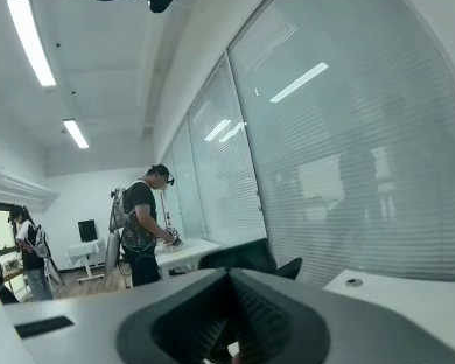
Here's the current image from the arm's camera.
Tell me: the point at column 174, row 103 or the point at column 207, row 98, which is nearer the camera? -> the point at column 207, row 98
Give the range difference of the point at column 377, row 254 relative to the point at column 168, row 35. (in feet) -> -4.7 ft
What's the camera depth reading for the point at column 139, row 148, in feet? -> 14.6 ft
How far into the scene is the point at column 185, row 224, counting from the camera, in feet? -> 9.0 ft
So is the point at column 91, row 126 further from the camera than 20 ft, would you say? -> no
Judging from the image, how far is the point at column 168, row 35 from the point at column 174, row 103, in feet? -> 3.2 ft
